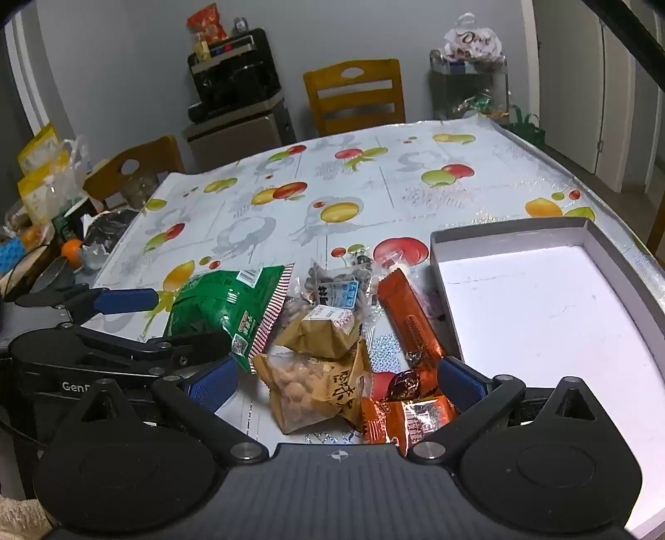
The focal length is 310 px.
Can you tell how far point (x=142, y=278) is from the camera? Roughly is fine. The depth of point (x=142, y=278) is 43 centimeters.
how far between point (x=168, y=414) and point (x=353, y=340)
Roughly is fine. The direct distance between point (x=168, y=414) and point (x=353, y=340) works out to 15 centimeters.
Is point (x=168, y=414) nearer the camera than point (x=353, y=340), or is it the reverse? When point (x=168, y=414) and point (x=353, y=340) are compared by distance to the camera, the closer is point (x=168, y=414).
